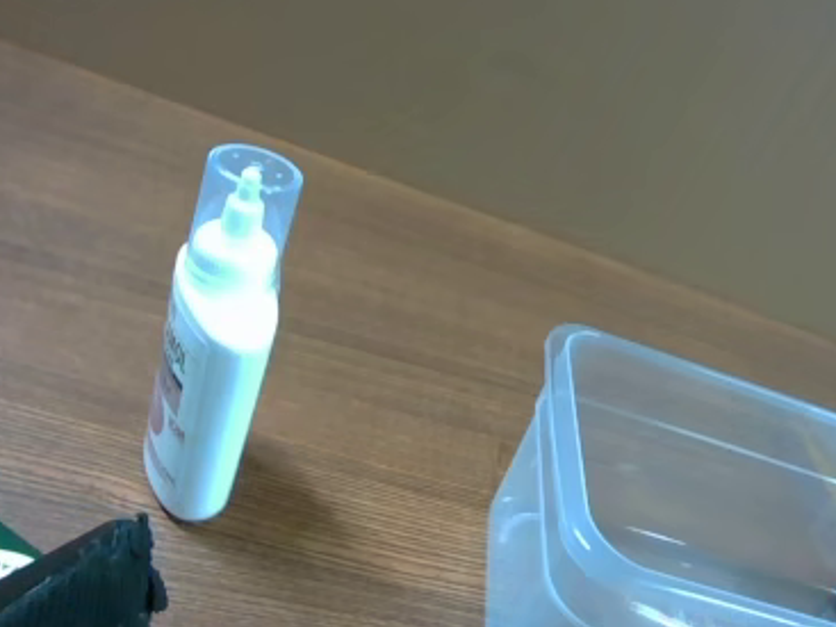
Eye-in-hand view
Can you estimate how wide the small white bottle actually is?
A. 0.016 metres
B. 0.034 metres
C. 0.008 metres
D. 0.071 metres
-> B
